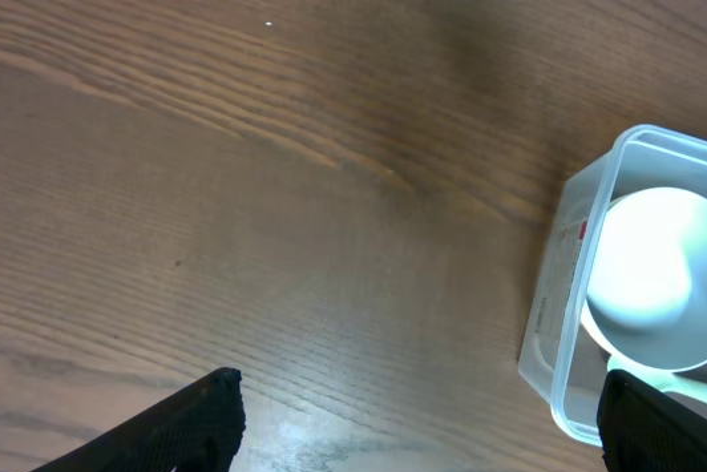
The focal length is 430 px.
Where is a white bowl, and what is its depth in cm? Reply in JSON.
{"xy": [670, 279], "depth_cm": 32.3}
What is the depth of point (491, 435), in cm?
32.5
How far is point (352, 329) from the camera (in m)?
0.32
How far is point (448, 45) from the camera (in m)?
0.34
